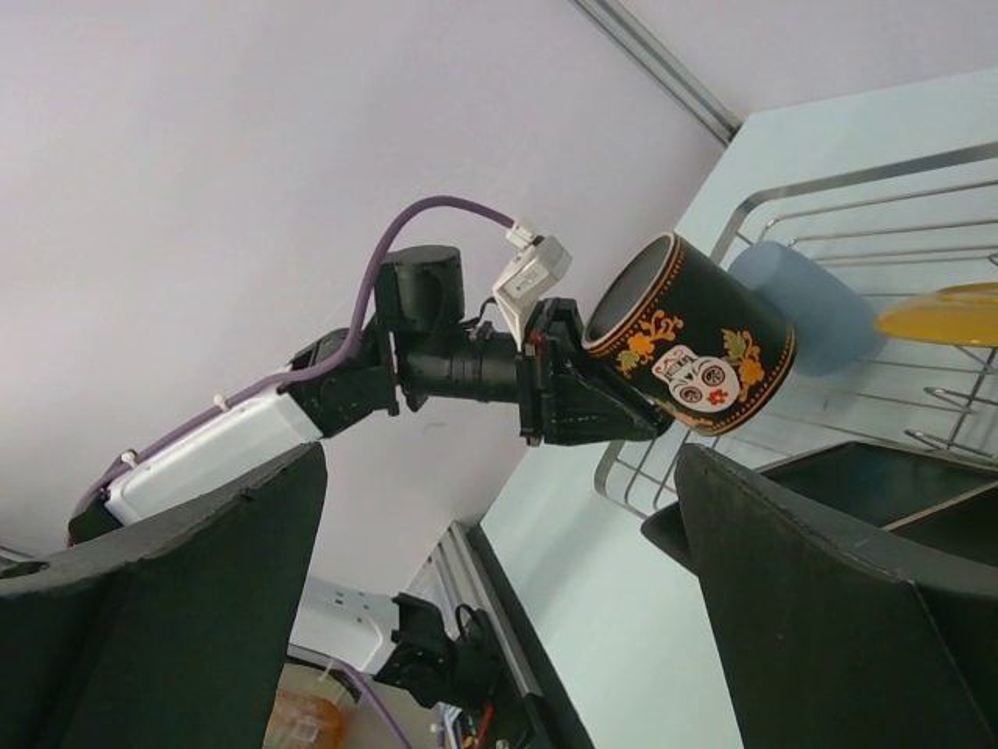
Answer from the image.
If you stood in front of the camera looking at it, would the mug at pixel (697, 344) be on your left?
yes
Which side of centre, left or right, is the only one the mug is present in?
right
